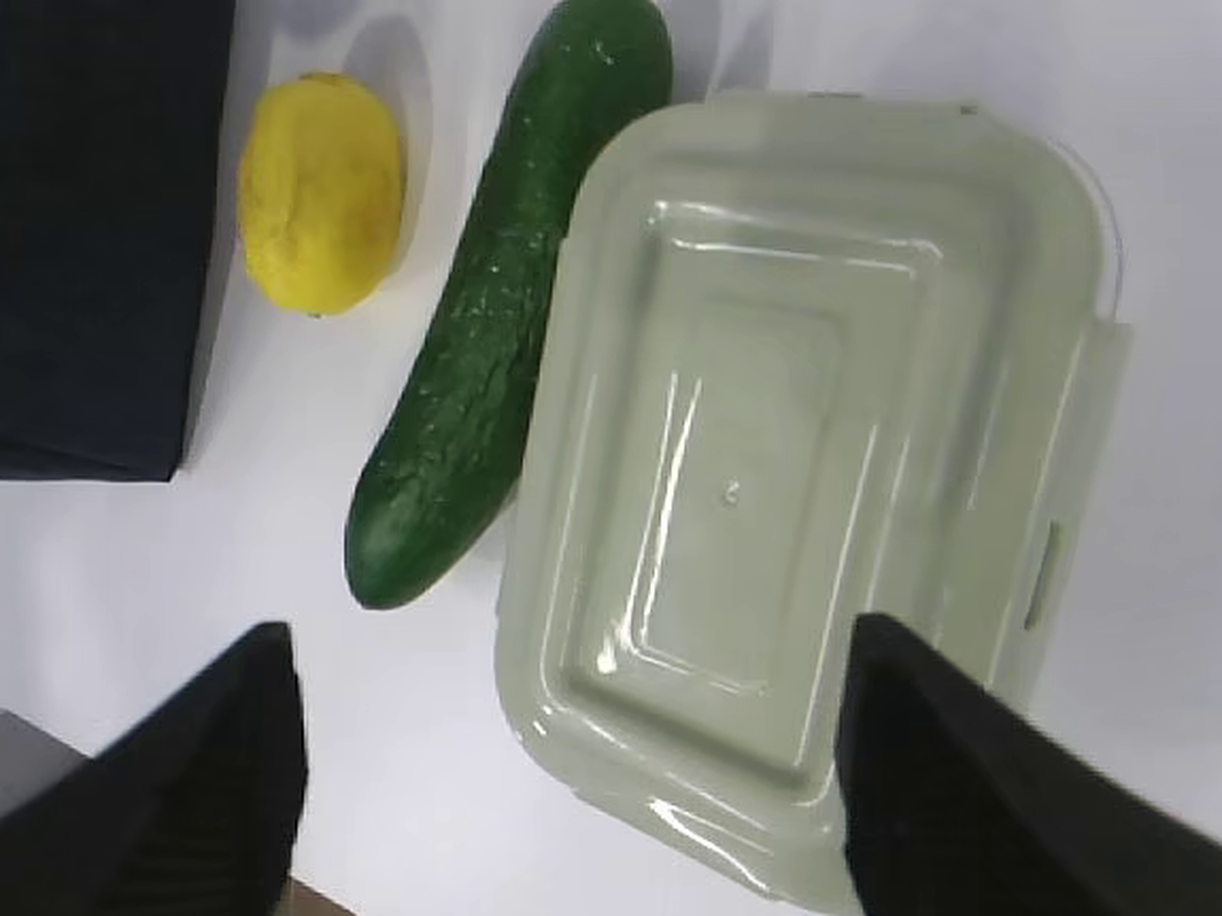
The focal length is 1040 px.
Is the lemon too wide to be grasped by fingers that can open only to 2 cm? Yes or no? Yes.
For moving the cucumber to the lemon, state the direction in the image: up or down. Up.
